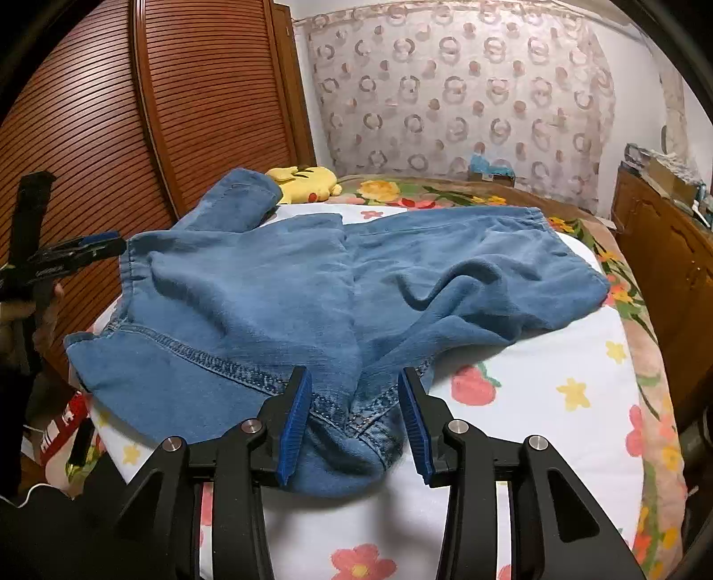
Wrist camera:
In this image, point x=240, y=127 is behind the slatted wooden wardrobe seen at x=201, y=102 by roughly 20.0cm.
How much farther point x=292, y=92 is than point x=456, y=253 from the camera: 72.7cm.
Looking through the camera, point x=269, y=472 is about 6.1cm away.
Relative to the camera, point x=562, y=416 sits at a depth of 13.4cm.
